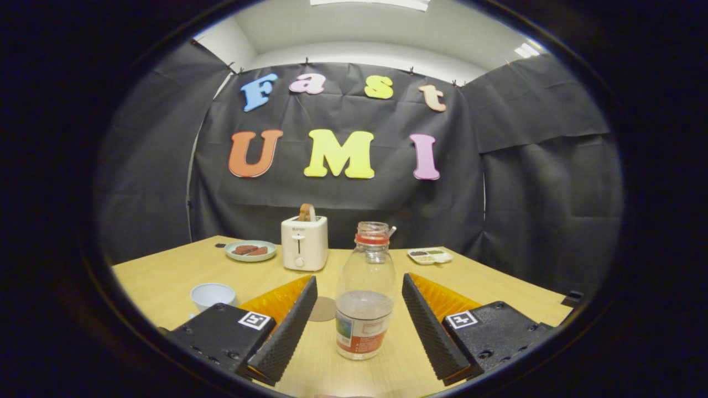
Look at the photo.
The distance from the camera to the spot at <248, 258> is 0.47 m.
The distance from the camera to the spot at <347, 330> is 0.14 m.
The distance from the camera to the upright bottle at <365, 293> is 0.14 m.
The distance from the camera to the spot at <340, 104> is 0.88 m.
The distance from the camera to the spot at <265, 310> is 0.08 m.
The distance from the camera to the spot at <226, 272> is 0.37 m.
